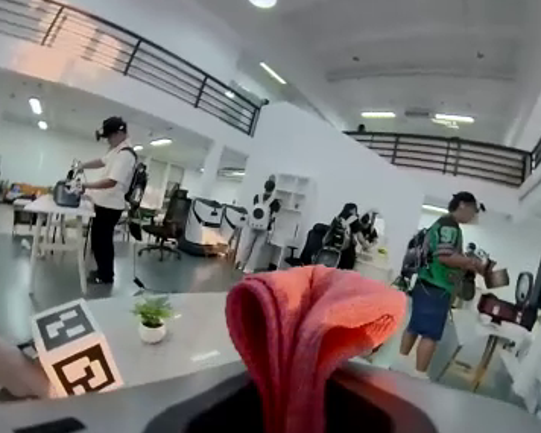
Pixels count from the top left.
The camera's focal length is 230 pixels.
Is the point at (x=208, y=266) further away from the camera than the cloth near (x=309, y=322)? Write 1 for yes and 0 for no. 1
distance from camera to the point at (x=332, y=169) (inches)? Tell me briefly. The distance between the lens and the point at (x=332, y=169) is 147.6 in.
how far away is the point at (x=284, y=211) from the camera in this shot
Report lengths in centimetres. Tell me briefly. Seen from the camera, the point at (x=284, y=211) lies at a depth of 412.8 cm.
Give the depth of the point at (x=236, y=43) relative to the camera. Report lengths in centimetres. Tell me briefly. Relative to the camera, the point at (x=236, y=43) sits at a depth of 429.1 cm.
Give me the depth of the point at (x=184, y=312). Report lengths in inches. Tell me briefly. The point at (x=184, y=312) is at a depth of 25.2 in.
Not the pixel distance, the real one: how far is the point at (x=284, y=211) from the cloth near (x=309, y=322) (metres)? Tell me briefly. Straight-line distance, the point at (x=284, y=211) to the cloth near (x=309, y=322): 4.060 m.
